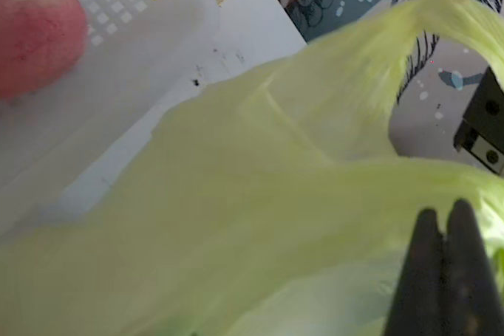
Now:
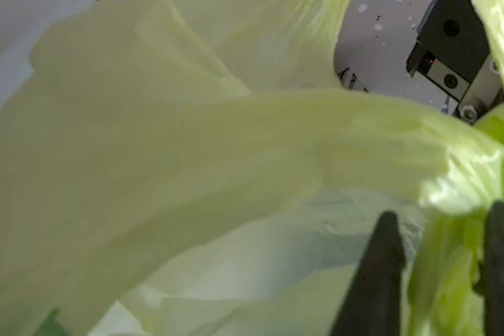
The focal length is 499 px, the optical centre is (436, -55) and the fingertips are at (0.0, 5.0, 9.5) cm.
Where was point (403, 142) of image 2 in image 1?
[445, 193]
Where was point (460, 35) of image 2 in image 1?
[499, 113]
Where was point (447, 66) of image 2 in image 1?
[488, 142]
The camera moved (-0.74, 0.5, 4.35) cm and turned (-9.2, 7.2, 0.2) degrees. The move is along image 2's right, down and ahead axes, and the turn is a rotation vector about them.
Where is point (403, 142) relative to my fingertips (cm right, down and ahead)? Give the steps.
Match in image 1: (445, 193)
Lens distortion: small, but non-square pixels can throw off triangulation
Estimated depth: about 9.1 cm
Right of the camera: about -0.6 cm
Down from the camera: about 3.4 cm
From the fingertips = (right, down, depth) - fingertips = (-0.6, 3.4, 9.1) - (0.0, 5.0, 9.5) = (-0.6, -1.6, -0.4) cm
Between the fingers? maybe
